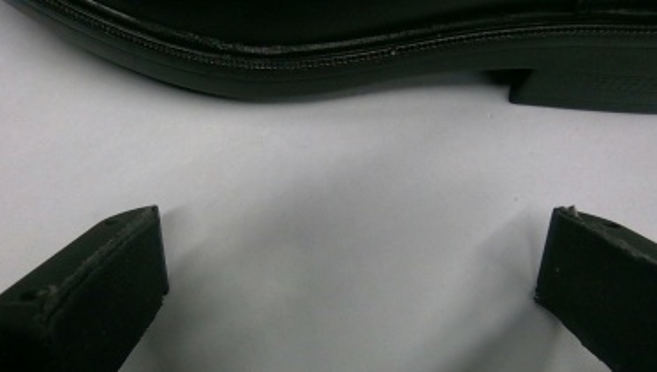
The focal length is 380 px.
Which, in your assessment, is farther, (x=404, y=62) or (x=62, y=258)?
(x=404, y=62)

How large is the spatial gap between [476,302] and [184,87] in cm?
12.6

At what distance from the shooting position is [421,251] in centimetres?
11.9

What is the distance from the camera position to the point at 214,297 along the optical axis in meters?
0.111

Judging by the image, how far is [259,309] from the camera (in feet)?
0.361

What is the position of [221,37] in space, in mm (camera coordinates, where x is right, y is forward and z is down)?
(-33, 116, -45)

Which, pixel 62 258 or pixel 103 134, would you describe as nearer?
pixel 62 258

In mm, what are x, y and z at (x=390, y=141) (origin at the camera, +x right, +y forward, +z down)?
(22, 136, -15)

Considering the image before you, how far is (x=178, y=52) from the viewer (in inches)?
4.62

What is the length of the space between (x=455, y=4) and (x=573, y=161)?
2.80 inches

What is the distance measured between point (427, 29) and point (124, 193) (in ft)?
0.353

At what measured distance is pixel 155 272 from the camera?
85 mm

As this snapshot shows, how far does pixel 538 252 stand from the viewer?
11.9cm

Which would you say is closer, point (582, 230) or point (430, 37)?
point (582, 230)

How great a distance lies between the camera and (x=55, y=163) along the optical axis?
0.427ft

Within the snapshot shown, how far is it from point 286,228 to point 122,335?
0.192 feet

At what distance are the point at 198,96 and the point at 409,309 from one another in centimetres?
10.6

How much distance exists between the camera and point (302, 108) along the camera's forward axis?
0.464 ft

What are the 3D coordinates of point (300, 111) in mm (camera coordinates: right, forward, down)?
(-10, 141, -27)

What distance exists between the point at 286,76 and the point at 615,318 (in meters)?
0.101

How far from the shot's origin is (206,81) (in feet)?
0.414
